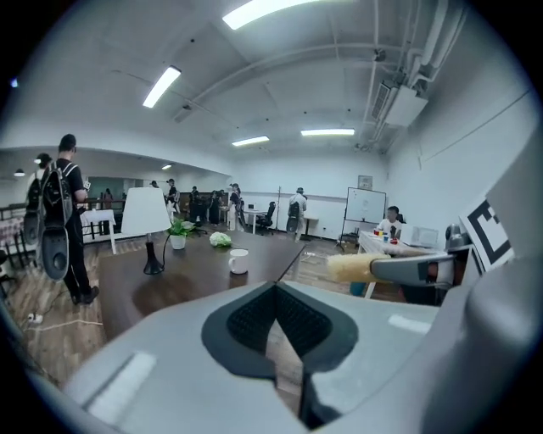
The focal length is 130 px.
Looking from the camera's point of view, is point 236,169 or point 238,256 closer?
point 238,256

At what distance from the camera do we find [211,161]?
4.236 meters

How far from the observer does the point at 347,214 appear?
3.326 metres

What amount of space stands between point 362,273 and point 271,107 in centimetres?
371.4

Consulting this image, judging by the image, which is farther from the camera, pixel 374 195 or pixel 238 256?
pixel 374 195

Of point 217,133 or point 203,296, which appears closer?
point 203,296

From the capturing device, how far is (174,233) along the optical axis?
678 mm

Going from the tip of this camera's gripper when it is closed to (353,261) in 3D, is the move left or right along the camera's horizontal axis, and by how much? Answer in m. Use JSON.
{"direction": "right", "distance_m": 0.114}

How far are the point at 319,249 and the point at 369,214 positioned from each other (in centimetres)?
178.5

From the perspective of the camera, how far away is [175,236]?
686 mm

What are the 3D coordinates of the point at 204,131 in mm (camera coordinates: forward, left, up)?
(3563, 2320, 2921)

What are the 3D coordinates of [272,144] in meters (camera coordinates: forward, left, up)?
(4.242, -0.003, 2.642)

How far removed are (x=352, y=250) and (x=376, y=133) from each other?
319.3 centimetres

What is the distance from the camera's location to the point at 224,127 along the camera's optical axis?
3.432 meters

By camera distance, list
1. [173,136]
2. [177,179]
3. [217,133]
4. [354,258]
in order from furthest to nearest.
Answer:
[177,179]
[217,133]
[173,136]
[354,258]

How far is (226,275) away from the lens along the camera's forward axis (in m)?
0.526

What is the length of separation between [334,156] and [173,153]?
5031mm

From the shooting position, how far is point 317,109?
7.995 ft

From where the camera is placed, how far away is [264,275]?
56.4 cm

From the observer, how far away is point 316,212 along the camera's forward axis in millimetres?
4186

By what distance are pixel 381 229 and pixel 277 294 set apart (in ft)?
9.857

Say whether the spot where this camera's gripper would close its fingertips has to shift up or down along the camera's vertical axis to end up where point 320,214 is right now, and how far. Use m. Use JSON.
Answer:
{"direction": "up", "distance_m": 0.182}

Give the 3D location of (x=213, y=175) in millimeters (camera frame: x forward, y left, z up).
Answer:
(5152, 2581, 1871)

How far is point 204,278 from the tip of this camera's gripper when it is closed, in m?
0.513

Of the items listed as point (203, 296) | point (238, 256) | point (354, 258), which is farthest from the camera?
point (238, 256)

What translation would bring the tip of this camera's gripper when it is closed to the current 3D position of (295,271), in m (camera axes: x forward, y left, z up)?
(0.960, -0.194, -0.421)

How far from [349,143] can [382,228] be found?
2.872 metres
